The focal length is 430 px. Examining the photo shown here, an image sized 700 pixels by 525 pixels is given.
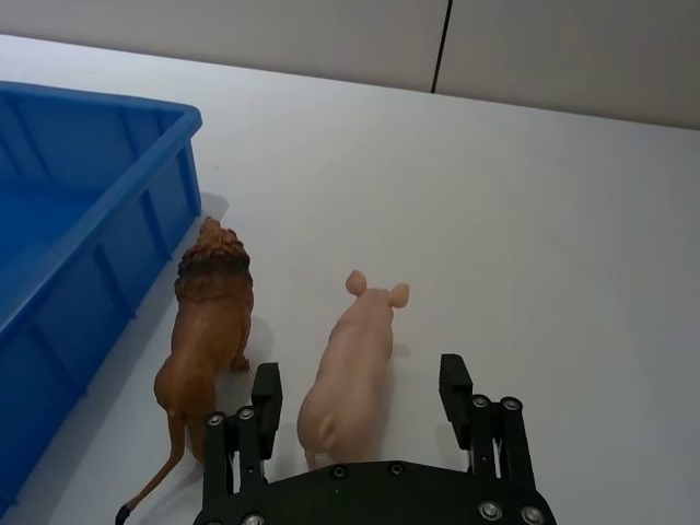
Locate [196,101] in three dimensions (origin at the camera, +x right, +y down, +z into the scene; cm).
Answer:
(-15.6, -16.6, 43.8)

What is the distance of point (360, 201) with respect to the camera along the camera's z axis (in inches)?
13.24

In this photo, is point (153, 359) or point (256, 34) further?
point (256, 34)

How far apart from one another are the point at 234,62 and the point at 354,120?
194 millimetres

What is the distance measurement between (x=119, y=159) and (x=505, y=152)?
1.072 feet

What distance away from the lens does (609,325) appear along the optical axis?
263 mm

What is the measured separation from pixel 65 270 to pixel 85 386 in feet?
0.22

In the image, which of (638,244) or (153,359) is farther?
(638,244)

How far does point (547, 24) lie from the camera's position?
0.43m

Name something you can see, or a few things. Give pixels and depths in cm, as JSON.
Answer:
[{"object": "white tabletop", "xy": [525, 220], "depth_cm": 33.3}, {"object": "bright blue plastic bin", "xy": [98, 220], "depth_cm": 19.0}]

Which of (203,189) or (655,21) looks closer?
(203,189)

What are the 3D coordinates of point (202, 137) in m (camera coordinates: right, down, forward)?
(-0.133, -0.115, 0.391)

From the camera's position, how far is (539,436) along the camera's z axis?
207mm

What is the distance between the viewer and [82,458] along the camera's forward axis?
183 millimetres

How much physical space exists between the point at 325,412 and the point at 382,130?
1.048ft

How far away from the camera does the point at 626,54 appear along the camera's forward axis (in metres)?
0.43

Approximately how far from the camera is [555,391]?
227mm

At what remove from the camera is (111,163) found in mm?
296
